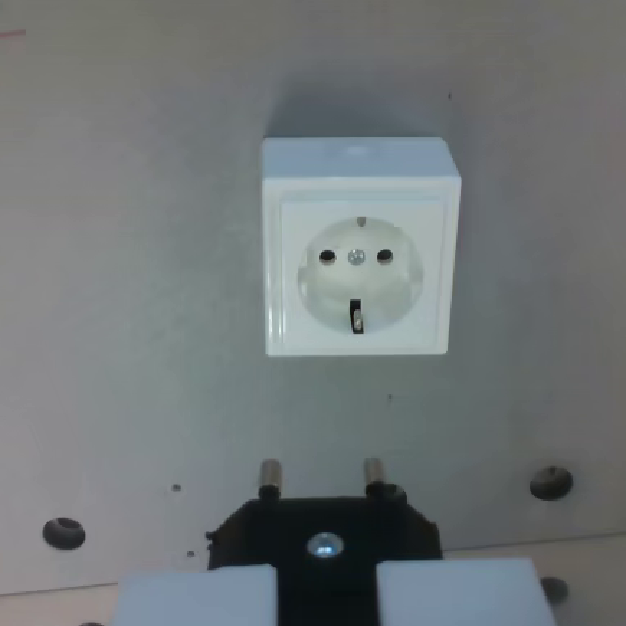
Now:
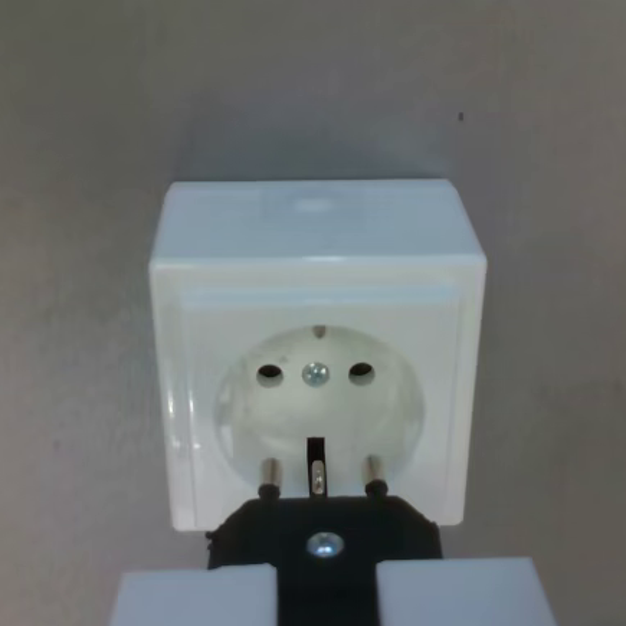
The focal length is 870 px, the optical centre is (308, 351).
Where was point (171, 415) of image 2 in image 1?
[271, 275]
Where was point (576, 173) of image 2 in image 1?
[523, 132]
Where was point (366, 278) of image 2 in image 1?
[389, 189]
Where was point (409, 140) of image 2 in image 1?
[415, 110]
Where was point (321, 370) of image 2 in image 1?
[360, 255]
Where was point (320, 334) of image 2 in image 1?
[361, 224]
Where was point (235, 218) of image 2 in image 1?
[307, 157]
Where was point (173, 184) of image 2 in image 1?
[265, 139]
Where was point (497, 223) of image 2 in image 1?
[472, 165]
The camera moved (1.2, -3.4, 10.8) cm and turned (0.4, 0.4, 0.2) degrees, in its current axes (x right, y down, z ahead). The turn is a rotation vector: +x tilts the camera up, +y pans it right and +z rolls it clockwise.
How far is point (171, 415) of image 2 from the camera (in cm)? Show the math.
Match in image 1: (271, 275)
Lens distortion: small
With the camera's turn undone = (271, 275) rotated by (-0.4, -0.4, -0.2) degrees = (265, 281)
Parallax in y = 281 - 415 = -134 px
Pixels from centre = 281 - 351 = -70 px
Depth = (focal length * move down - pixels from centre * move ahead) / parallax = (870 * (-3.4) - (-70) * 10.8) / (-134) = (-2958 - (-756)) / (-134) = -2202 / (-134) = 16.4 cm
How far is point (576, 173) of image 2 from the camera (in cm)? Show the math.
Match in image 1: (523, 132)
Lens distortion: small
With the camera's turn undone = (523, 132) rotated by (-0.4, -0.4, -0.2) degrees = (515, 138)
Parallax in x = 515 - 576 = -61 px
Pixels from centre = 515 - 308 = 207 px
Depth = (focal length * move right - pixels from centre * move ahead) / parallax = (870 * 1.2 - 207 * 10.8) / (-61) = (1044 - 2235.6) / (-61) = -1191.6 / (-61) = 19.5 cm
